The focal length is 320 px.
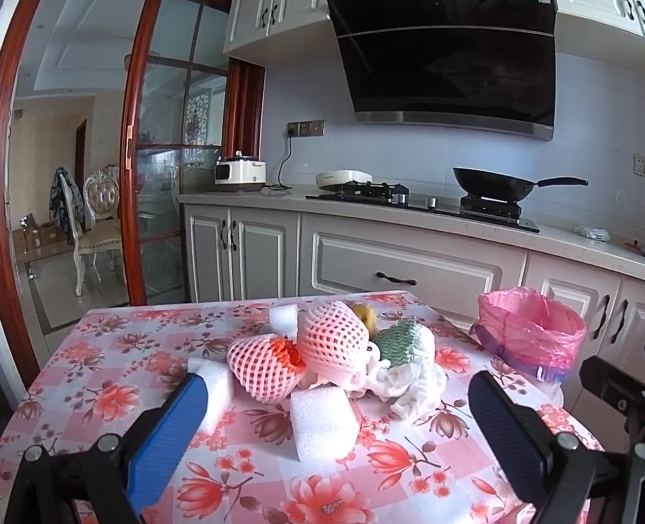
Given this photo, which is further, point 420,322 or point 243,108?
point 243,108

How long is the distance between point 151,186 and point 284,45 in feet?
3.414

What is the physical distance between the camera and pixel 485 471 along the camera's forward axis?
0.257 m

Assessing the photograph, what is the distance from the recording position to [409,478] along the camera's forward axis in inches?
10.32

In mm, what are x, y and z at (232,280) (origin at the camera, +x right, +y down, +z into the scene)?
(-408, 82, 1392)

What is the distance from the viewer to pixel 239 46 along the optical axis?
1.390 meters

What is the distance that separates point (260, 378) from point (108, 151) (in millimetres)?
5089

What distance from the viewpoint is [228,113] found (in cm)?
175.9

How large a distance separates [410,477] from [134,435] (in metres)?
0.299

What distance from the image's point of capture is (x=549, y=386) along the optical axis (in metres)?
0.438

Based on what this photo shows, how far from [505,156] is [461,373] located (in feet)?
3.610

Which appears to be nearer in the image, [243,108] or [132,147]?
[132,147]

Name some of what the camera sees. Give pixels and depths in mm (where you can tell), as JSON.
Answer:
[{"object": "black wok", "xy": [498, 189], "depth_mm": 896}, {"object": "green patterned cloth", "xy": [398, 347], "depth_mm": 434}, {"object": "pink bag", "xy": [531, 332], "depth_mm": 433}, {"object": "glass sliding door", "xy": [162, 180]}, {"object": "pink floral cloth", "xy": [247, 473], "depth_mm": 264}, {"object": "kitchen counter", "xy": [442, 217], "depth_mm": 801}]

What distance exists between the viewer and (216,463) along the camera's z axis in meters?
0.272

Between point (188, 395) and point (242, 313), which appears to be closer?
point (188, 395)

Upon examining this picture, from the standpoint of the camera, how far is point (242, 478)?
0.258 m

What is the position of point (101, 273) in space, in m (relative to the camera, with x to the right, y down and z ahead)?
(-2.476, 0.077, 2.897)

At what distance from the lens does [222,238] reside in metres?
1.366
